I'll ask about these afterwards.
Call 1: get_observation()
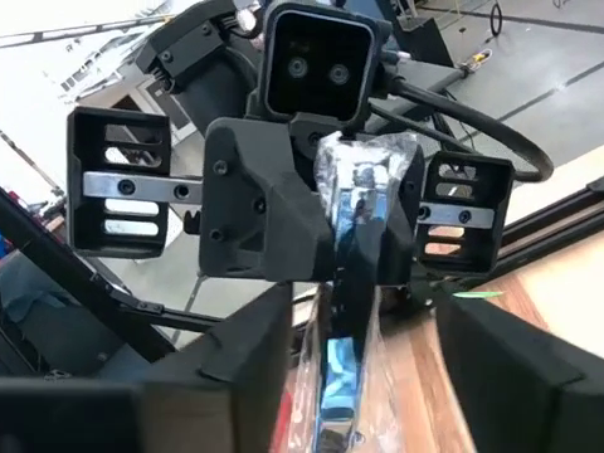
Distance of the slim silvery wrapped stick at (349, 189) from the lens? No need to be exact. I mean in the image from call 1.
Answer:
92 mm or so.
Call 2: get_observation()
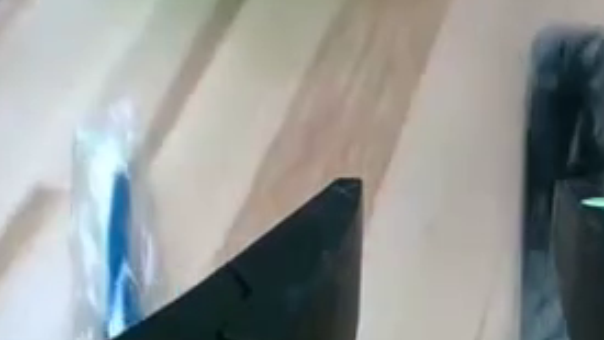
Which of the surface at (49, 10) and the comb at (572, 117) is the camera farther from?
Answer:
The surface at (49, 10), I'd say.
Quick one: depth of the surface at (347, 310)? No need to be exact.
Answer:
Estimated at 92 mm.
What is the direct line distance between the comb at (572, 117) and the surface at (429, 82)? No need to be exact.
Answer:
Approximately 53 mm.
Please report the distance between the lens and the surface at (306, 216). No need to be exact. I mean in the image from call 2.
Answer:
It's 92 mm away.
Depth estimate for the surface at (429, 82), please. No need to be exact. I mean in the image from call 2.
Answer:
Roughly 254 mm from the viewpoint.
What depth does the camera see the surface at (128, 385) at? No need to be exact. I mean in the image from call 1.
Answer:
It's roughly 36 mm from the lens.
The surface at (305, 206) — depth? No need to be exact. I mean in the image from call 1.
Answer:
About 113 mm.
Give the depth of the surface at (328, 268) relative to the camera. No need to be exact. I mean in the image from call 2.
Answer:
The camera is 78 mm from the surface at (328, 268).
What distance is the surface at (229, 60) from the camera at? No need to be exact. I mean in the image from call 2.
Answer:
Depth: 294 mm.
